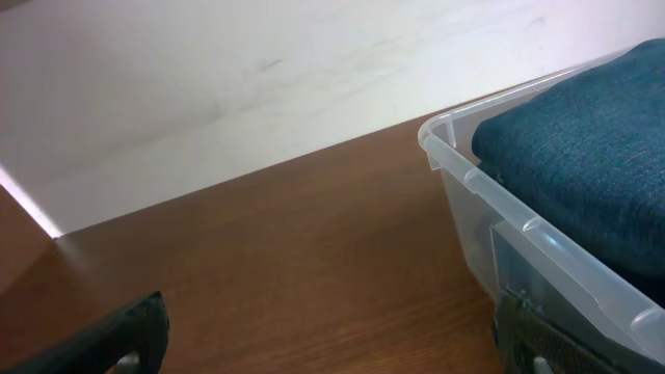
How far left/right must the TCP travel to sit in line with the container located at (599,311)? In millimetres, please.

Around 94 millimetres right.

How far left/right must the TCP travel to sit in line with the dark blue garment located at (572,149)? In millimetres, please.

Around 119 millimetres right.

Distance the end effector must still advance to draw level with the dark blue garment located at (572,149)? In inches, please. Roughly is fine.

Looks like 3 inches.

